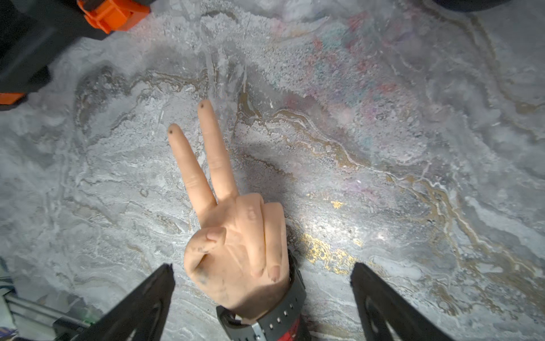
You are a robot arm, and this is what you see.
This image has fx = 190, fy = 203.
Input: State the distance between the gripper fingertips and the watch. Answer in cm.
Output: About 8.7 cm straight-line.
